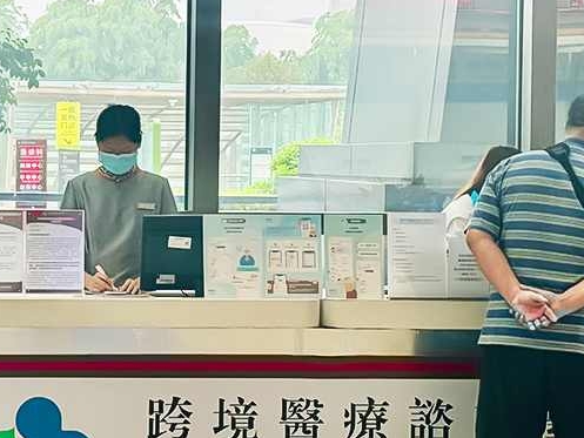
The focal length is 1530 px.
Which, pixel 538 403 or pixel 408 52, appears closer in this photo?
pixel 538 403

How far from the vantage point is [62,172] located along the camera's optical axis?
7.54 m

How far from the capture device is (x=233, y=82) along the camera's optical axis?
7.59 m

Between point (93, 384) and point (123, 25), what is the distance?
2.74 meters

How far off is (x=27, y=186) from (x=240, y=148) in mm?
1059

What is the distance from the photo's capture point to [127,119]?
20.4ft

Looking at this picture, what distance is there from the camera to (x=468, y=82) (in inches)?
307

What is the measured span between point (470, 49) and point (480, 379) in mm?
2946

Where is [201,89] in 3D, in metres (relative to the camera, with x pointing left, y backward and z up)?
(0.44, -7.51, 0.63)

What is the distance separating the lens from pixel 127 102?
759 cm

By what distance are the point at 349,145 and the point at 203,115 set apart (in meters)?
0.75

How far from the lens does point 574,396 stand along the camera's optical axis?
4.90 metres

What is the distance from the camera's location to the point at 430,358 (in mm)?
5405

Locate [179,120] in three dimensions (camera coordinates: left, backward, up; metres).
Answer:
(0.56, -7.60, 0.49)

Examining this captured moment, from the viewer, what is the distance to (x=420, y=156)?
7.72 metres

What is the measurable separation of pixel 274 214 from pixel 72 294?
2.52 feet

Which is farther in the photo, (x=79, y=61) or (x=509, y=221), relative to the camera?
(x=79, y=61)

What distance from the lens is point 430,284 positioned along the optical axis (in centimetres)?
545

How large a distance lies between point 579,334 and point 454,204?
0.99 metres

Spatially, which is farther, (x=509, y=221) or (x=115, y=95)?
(x=115, y=95)

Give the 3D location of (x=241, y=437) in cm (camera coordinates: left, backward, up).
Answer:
(18, -534, -76)
